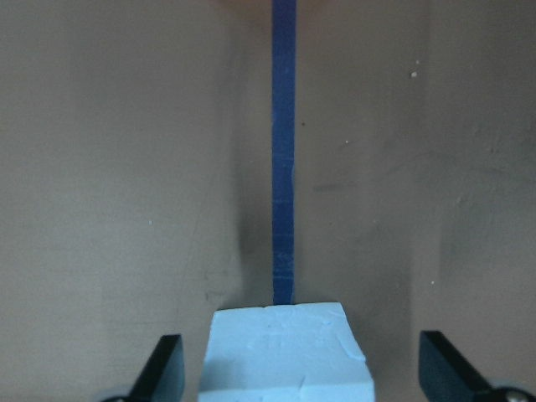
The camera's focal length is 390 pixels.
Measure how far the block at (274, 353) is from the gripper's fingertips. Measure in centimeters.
1.6 centimeters
